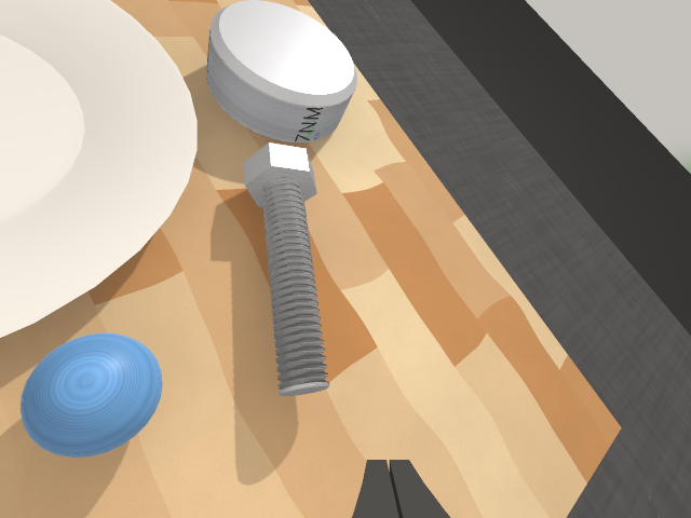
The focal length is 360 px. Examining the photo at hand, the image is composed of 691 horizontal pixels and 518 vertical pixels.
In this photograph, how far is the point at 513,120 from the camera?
2398mm

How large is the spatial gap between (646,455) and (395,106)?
0.277 metres

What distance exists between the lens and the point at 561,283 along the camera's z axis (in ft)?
0.829

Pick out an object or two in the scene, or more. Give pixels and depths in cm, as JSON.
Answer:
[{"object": "can", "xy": [279, 71], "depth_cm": 18.6}, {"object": "bolt", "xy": [289, 263], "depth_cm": 14.9}, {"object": "ball", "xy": [91, 395], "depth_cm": 9.5}]

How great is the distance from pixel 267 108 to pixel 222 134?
0.030 meters

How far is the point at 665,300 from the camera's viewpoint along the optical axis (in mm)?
2064

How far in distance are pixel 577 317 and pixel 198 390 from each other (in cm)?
23.6

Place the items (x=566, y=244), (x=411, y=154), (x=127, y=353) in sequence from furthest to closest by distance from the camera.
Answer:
(x=566, y=244)
(x=411, y=154)
(x=127, y=353)

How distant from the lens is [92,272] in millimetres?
125

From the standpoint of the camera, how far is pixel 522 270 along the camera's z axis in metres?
0.242

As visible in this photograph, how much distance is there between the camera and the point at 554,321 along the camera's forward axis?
231 mm

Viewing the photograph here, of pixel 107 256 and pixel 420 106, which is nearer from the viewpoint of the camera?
pixel 107 256

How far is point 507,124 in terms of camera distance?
13.16 inches

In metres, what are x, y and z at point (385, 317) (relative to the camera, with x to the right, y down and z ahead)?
(0.021, 0.030, 0.183)

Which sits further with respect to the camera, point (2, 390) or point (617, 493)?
point (617, 493)

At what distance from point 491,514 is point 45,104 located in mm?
269

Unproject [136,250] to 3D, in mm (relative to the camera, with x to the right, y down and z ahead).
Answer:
(-78, -3, 134)

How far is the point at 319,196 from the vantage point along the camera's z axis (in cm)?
20.4
